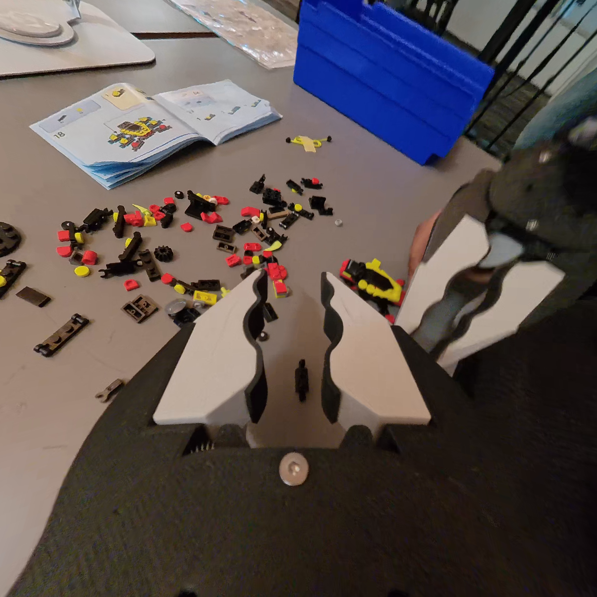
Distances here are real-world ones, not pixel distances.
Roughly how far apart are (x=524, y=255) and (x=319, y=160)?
25.9 cm

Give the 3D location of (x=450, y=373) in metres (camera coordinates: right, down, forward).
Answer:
(0.136, 0.067, 0.224)

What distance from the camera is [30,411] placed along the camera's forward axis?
0.137 m

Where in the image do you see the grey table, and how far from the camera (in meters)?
(371, 181), 0.345 meters

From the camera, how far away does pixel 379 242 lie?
28.6 centimetres

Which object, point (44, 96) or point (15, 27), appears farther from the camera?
point (15, 27)

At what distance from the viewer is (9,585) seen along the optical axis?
108mm

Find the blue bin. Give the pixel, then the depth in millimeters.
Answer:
(387, 80), 355 millimeters

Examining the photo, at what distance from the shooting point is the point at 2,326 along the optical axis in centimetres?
15.2

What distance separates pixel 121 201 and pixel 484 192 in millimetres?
281

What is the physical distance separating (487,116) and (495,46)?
2.651 meters

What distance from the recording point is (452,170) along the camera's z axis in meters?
0.433

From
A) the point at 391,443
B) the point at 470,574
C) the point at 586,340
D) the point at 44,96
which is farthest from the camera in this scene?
the point at 44,96

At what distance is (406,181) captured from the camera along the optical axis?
1.215ft

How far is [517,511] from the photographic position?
0.048 metres

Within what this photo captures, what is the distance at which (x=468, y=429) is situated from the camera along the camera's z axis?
61mm

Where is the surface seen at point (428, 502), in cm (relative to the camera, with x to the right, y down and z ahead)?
(2.4, 3.7, 4.6)

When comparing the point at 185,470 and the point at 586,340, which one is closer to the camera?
the point at 185,470

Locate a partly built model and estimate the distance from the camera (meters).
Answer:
(374, 282), 0.223 meters

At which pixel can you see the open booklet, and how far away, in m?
(155,129), 0.248 m

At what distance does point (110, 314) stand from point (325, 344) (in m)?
0.157
